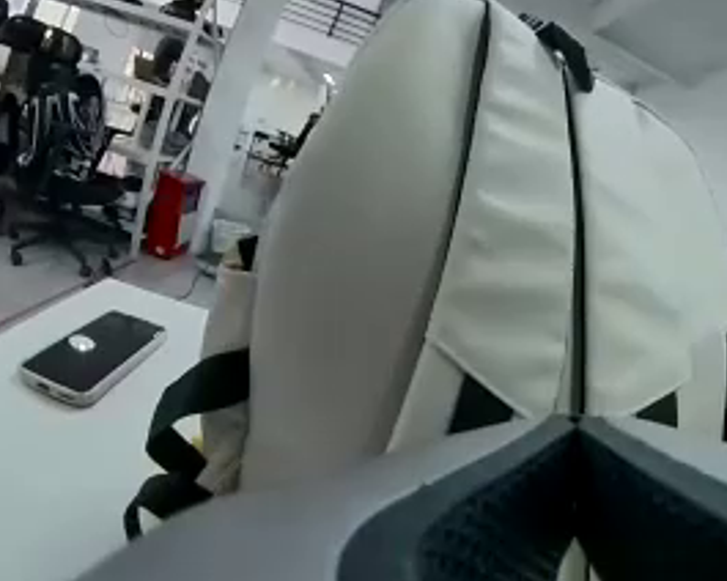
Input: Tell me how far into the scene the spot at pixel (207, 141) sits, measured from the camera. I need it in cm. Answer in a sentence.
Output: In camera coordinates, the spot at pixel (207, 141) has a depth of 299.7 centimeters.
Input: What distance is the spot at pixel (629, 505) from the camera at? I need it in cm. Answer in a sentence.
Output: The spot at pixel (629, 505) is at a depth of 7.5 centimeters.
Input: Could you estimate how far the spot at pixel (615, 352) is from the camera? I need it in cm. Answer in a sentence.
Output: The spot at pixel (615, 352) is at a depth of 17.2 centimeters.
Input: What depth would a depth sensor at the camera report for the spot at pixel (544, 324)? I need it in cm. Answer in a sentence.
Output: From where the picture was taken, the spot at pixel (544, 324) is about 17.2 centimeters away.
